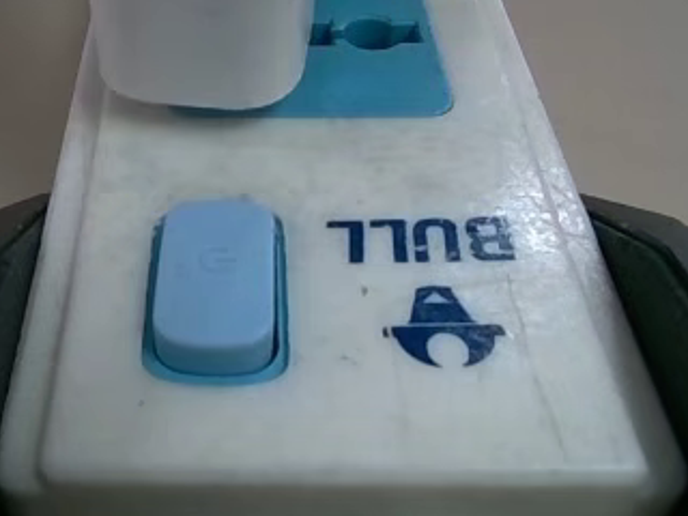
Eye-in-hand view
- Toward the power strip: must the blue switch shift left or right in the frame?
- Right.
- Is the gripper opening of 2.8 cm wide enough to fit around the blue switch? Write 1 for yes and 0 for no.
- 1
